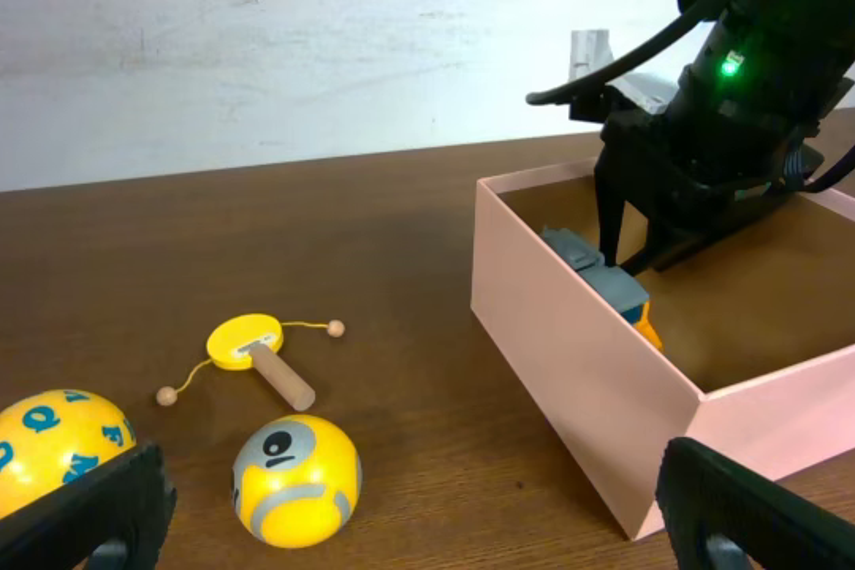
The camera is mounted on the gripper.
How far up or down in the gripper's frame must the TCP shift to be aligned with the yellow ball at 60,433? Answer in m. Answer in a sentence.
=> In the tool frame, the vertical correction needed to align with the yellow ball at 60,433 is 0.084 m down.
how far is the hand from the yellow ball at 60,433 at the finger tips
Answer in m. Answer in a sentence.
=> Right now, the yellow ball at 60,433 is 0.205 m from the gripper tips.
